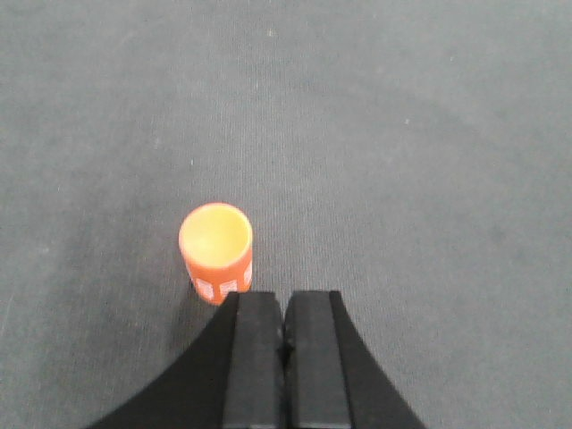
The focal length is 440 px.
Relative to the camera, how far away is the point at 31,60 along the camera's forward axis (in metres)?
0.445

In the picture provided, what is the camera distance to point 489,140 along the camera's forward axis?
411 millimetres

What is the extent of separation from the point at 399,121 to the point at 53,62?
0.345m

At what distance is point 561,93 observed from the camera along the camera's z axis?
443 millimetres

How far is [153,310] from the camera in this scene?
323 mm

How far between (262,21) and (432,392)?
1.271 feet

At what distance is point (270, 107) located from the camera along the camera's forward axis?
422 mm

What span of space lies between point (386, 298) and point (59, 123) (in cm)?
32.4

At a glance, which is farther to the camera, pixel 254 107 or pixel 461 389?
pixel 254 107

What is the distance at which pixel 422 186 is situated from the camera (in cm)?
38.3

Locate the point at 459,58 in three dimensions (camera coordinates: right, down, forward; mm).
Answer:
(191, -142, 463)

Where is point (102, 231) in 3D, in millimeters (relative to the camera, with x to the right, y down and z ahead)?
(-138, 29, 354)

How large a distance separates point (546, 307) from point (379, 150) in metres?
0.179

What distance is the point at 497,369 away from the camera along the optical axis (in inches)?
12.16

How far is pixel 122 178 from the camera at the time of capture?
0.379m

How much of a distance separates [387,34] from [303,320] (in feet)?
1.450

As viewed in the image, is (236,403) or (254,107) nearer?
(236,403)

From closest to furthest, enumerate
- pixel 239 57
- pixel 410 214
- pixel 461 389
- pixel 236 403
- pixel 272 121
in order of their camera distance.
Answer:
pixel 236 403
pixel 461 389
pixel 410 214
pixel 272 121
pixel 239 57

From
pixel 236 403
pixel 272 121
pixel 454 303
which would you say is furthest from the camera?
pixel 272 121

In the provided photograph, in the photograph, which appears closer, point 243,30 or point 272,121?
point 272,121

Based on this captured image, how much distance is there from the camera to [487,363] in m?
0.311

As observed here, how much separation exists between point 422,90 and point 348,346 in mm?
394

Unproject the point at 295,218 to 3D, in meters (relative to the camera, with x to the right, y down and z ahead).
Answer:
(0.016, 0.019, 0.362)
